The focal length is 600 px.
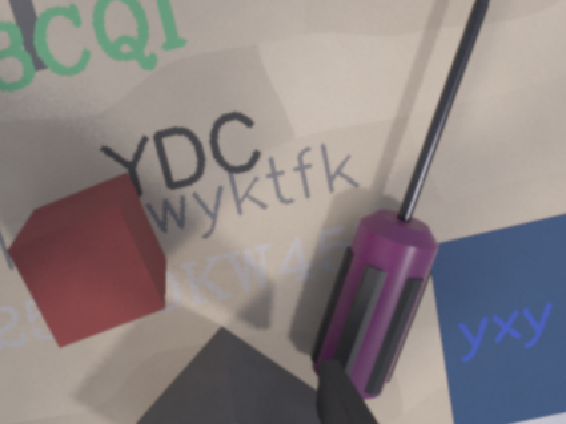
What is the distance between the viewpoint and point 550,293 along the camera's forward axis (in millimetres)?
167

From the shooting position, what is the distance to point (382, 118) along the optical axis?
0.144 metres

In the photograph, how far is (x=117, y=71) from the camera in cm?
12.9

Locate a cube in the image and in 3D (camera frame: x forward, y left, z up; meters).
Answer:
(91, 261), at (0.118, 0.039, -0.010)

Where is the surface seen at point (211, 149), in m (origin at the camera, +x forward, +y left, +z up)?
(0.139, 0.017, 0.015)

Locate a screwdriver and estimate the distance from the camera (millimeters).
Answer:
(393,249), 136 millimeters

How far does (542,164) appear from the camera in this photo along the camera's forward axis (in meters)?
0.154

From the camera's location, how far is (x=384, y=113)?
143 mm

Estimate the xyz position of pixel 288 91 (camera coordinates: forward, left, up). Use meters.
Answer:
(0.138, -0.001, 0.028)

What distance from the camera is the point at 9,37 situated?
0.122 meters

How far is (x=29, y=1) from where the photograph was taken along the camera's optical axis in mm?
121

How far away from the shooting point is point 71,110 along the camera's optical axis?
0.427 ft
